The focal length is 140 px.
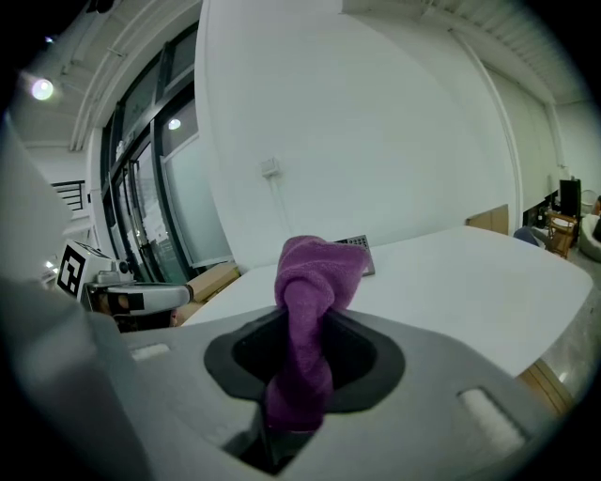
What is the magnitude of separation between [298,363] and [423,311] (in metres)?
0.279

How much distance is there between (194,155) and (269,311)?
1.592m

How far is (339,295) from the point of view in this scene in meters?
0.104

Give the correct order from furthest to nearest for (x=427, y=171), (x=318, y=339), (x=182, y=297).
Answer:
(x=427, y=171) → (x=182, y=297) → (x=318, y=339)

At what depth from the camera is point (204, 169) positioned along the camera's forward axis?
104.9 centimetres

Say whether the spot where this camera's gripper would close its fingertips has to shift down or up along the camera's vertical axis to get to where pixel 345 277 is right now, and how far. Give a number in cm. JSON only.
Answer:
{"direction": "up", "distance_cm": 2.3}

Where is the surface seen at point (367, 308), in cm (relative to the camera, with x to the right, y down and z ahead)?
(14.7, 15.7, 28.4)

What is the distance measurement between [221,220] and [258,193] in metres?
0.279

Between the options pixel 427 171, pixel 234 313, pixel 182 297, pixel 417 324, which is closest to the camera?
pixel 182 297

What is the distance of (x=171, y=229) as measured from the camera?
1162 millimetres

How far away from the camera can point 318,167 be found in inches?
25.51

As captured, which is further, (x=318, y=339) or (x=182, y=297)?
(x=182, y=297)

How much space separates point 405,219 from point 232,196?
0.943 metres

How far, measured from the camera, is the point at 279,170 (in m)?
0.679

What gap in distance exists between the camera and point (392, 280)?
343 mm

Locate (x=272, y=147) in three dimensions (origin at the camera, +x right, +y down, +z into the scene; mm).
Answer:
(-151, -467, 651)

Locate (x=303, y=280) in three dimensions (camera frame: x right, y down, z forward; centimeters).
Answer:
(0.1, 3.0, 10.1)

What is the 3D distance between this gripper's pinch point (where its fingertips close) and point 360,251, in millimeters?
69

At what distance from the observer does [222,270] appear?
0.740 metres

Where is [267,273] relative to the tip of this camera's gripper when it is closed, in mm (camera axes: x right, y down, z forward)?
(-165, 121, 571)

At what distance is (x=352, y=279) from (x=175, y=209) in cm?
183.1

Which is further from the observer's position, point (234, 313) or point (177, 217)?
point (177, 217)

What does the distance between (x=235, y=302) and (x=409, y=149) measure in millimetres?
1068

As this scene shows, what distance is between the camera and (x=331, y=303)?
99 mm

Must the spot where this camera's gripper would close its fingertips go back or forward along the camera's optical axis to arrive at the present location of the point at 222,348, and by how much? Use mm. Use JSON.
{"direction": "back", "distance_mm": 59}

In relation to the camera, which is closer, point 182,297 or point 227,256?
point 182,297

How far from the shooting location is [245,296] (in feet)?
1.686
